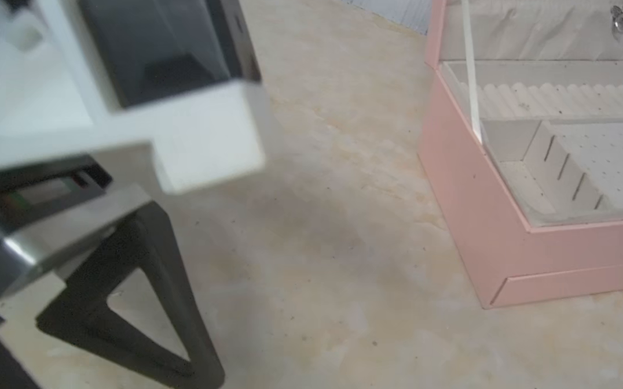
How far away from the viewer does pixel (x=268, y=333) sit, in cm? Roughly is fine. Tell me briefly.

The camera sees pixel (x=268, y=333) at a depth of 24 centimeters.

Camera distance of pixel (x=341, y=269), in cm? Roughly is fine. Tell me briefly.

Pixel (x=341, y=269) is at a depth of 27 centimeters.

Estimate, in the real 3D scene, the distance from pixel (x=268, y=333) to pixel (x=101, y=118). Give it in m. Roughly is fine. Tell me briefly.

distance from pixel (x=268, y=333) to pixel (x=101, y=118) is roughly 0.17 meters

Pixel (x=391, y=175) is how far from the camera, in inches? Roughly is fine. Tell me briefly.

Seen from the camera, pixel (x=391, y=175) lies at a depth of 13 inches.

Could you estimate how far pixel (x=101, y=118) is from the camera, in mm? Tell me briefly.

The range from the camera to pixel (x=101, y=118) is 97 millimeters.

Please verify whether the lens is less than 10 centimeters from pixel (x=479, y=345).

Nope.

